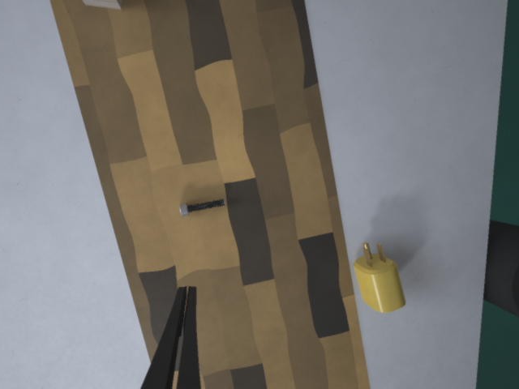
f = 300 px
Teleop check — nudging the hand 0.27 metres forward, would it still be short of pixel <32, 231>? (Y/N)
N
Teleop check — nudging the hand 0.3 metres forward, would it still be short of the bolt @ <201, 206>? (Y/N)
N
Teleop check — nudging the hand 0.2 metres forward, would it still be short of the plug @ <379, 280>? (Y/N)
N
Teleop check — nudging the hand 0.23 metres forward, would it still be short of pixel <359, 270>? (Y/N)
N
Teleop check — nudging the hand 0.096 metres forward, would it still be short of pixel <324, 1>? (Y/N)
Y
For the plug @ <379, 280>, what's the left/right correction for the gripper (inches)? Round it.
6 inches to the right
